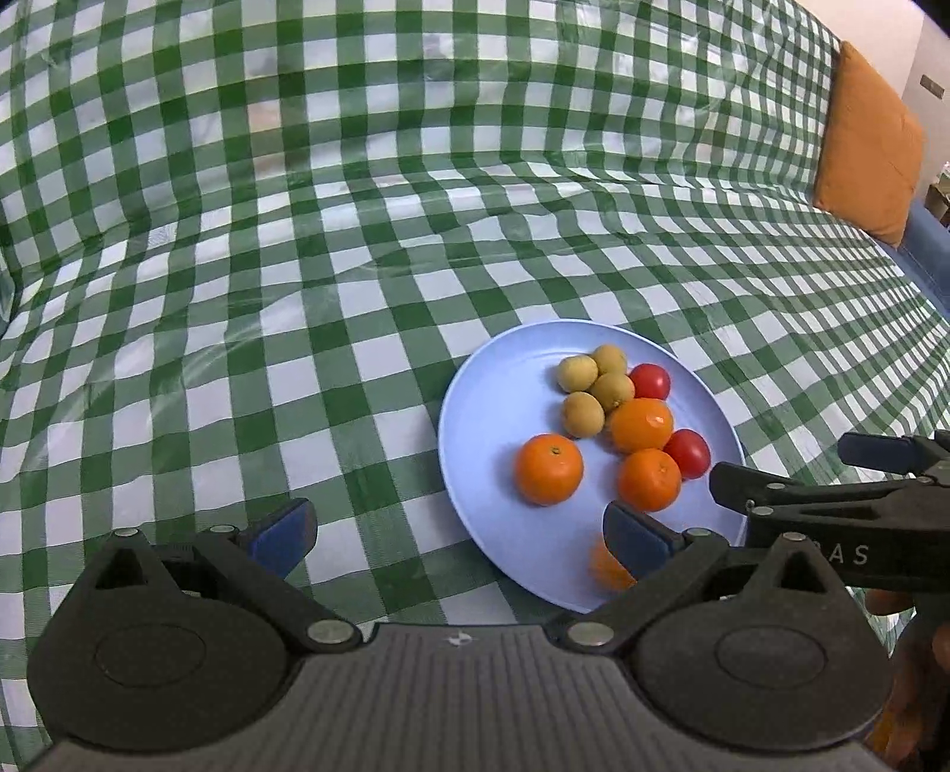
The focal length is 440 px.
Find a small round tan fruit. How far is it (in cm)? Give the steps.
Pixel: (582, 414)
Opposite edges: (580, 392), (586, 437)
Size in the image = √((586 - 580)² + (437 - 392)²) = 45 px
Real size ≈ 2.7 cm
Depth = focal length × real size / size in the image = 440 × 2.7 / 45 = 26.4 cm
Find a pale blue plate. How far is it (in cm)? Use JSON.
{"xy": [503, 398], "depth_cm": 27.6}
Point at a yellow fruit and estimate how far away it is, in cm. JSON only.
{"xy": [611, 389], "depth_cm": 26.6}
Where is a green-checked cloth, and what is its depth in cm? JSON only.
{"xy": [268, 215], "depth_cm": 36.5}
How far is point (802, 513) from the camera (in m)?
0.108
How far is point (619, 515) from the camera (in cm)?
11.9
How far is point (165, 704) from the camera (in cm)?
3.6
